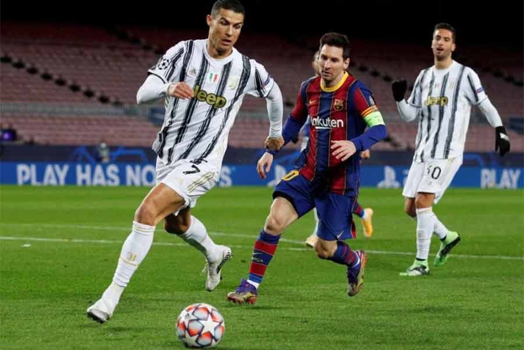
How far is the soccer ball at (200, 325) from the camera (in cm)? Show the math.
Endpoints: (175, 325), (225, 325)
True span: about 26.5 cm
Span in the image = 225 - 175 = 50 px
Focal length: about 1970 px
Distance from the camera = focal length * true span / span in the image = 1970 * 26.5 / 50 = 1044.1 cm
